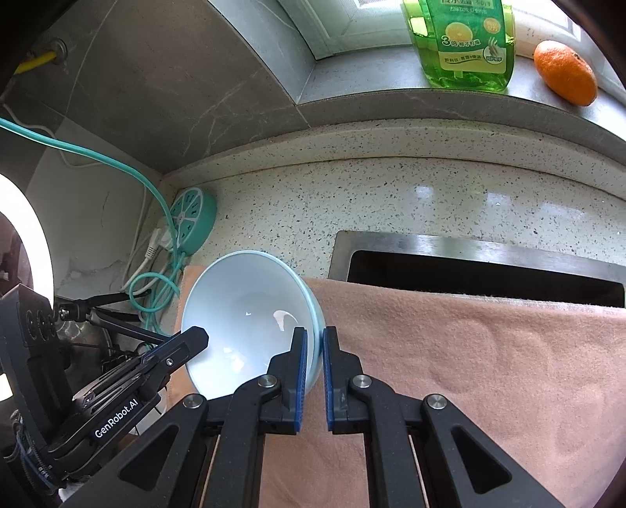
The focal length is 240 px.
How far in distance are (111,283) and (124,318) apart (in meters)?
0.077

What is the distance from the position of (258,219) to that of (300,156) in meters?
0.098

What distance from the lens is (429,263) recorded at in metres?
0.197

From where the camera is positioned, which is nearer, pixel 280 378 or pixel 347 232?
pixel 280 378

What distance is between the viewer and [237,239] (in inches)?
12.15

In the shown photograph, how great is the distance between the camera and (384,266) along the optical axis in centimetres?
21.4

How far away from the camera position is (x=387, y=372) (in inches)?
6.28

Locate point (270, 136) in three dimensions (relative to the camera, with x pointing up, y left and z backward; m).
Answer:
(0.169, 0.056, -0.268)

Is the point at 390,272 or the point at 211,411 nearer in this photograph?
the point at 211,411

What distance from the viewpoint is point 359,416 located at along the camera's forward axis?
0.214 ft

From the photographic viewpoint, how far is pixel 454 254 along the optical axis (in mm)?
188

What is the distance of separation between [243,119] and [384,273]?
0.779 ft

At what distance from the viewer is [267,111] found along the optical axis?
0.222 m

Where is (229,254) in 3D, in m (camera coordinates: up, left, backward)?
(0.011, 0.057, -0.155)

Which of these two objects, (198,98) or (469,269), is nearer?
(469,269)

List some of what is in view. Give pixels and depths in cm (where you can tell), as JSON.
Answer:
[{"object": "steel sink", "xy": [469, 266], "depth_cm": 17.9}, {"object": "orange", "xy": [565, 72]}, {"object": "round teal power strip", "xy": [195, 218], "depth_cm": 32.0}, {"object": "peach towel", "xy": [449, 371], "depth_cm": 14.0}, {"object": "green dish soap bottle", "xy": [465, 42]}, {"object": "pale blue bowl", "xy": [250, 312], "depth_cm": 17.2}]

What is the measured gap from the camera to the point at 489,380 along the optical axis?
0.124 metres

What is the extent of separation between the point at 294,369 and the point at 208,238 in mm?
305
